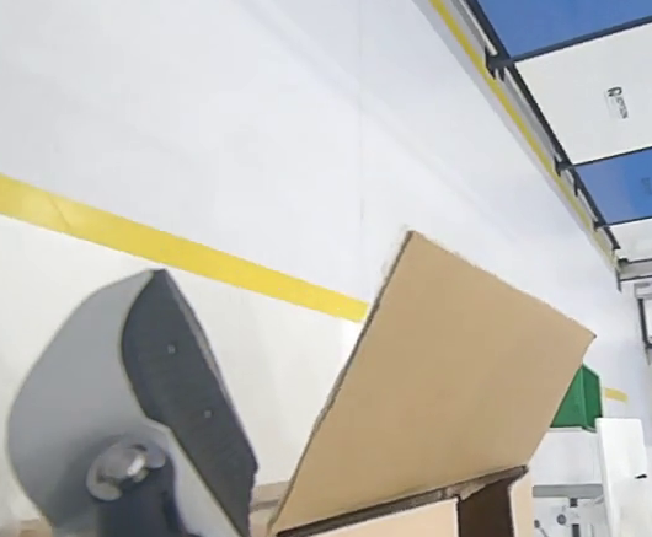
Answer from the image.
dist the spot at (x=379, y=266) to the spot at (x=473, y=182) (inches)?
The spot at (x=379, y=266) and the spot at (x=473, y=182) are 40.8 in apart.

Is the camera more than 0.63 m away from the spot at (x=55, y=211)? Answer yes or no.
yes

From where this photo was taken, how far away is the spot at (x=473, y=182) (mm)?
From the viewpoint of this photo, the spot at (x=473, y=182) is 2714 mm away.

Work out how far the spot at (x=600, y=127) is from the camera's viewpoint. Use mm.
The spot at (x=600, y=127) sits 3584 mm from the camera.

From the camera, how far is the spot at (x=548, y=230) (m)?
Along the camera's viewing axis, the spot at (x=548, y=230) is 3.710 m out.

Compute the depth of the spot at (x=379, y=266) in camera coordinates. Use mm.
Seen from the camera, the spot at (x=379, y=266) lies at a depth of 1908 mm.

